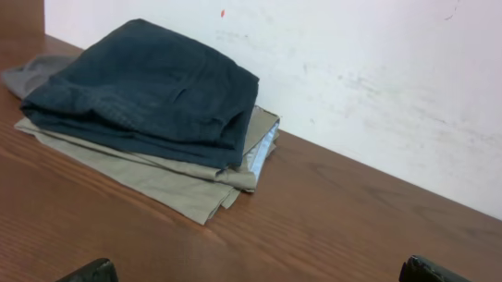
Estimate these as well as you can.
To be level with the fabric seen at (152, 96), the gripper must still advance 0.35 metres.
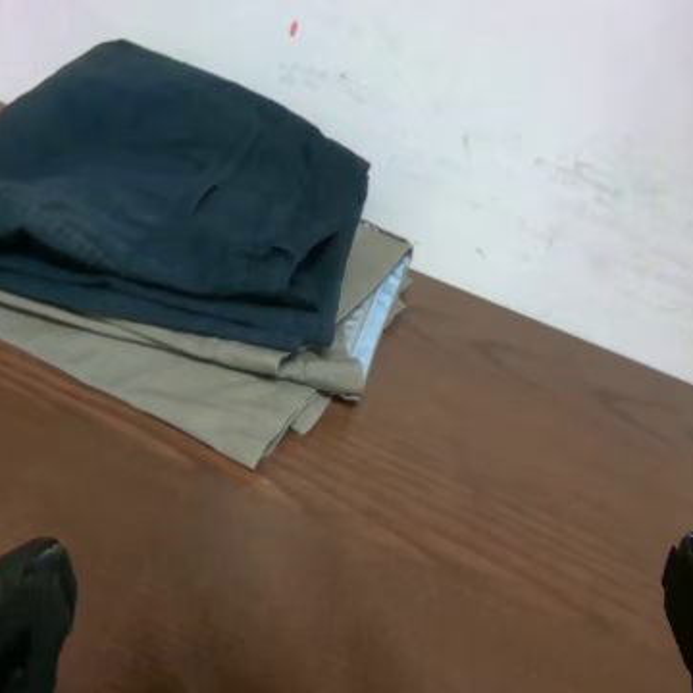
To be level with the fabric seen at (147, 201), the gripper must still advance 0.35 metres.
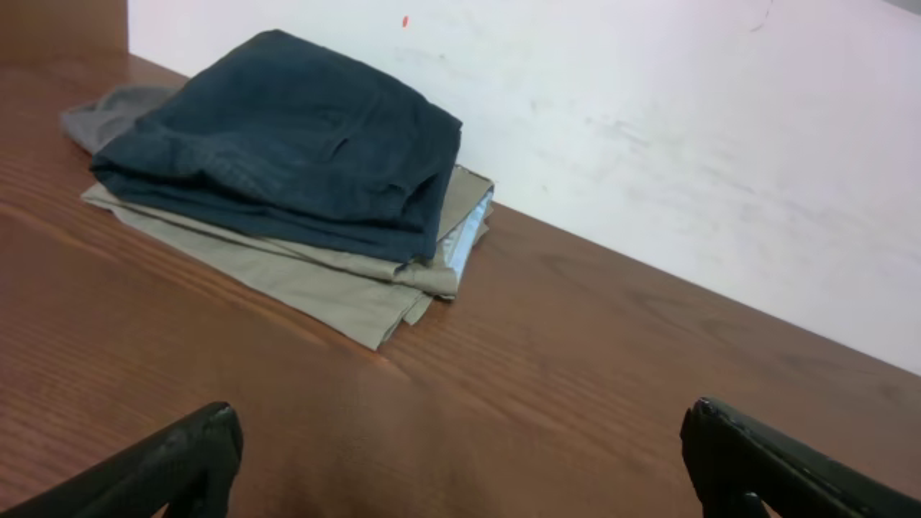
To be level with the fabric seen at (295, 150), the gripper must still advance 0.35 metres.
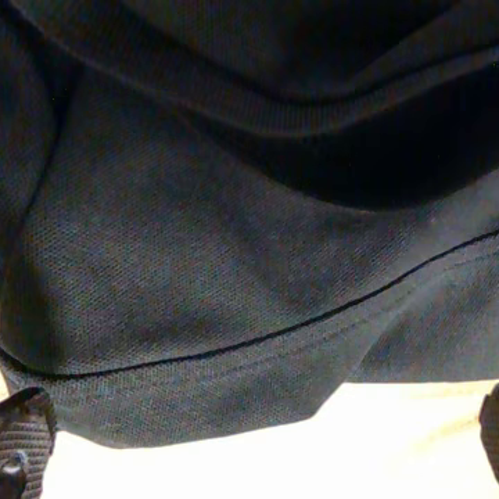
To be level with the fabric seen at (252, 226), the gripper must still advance 0.05 metres.
